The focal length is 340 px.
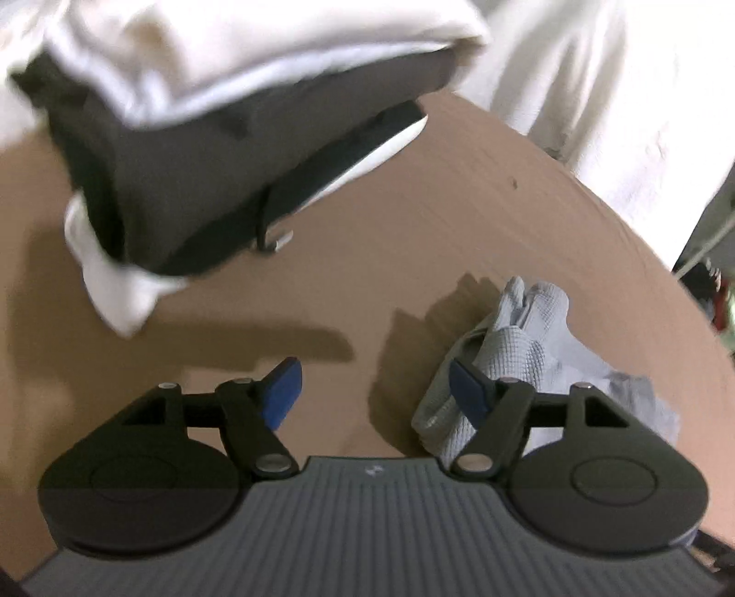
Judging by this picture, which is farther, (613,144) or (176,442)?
(613,144)

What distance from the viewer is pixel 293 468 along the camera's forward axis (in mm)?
62

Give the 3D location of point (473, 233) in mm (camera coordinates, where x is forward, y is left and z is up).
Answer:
(275, -86, 55)

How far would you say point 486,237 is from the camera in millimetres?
279

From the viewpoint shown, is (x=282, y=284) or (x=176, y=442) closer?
(x=176, y=442)

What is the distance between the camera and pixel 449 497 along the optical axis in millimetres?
53

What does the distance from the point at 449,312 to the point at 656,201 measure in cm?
81.5

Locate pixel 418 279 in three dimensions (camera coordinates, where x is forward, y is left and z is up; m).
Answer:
(0.225, -0.031, 0.013)

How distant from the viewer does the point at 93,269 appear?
0.14 meters

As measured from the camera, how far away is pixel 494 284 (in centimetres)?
25.1

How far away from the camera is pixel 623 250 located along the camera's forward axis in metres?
0.41

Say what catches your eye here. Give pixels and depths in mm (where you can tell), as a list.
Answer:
- brown table [460, 221]: 278 mm
- light grey waffle-knit garment [524, 363]

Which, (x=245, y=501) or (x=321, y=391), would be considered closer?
(x=245, y=501)

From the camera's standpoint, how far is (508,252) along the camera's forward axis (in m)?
0.28

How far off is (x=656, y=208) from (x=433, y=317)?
83.1 cm

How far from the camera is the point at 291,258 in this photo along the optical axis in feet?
0.66

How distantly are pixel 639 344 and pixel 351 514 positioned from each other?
38.3 centimetres

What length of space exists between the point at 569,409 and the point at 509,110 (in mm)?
843
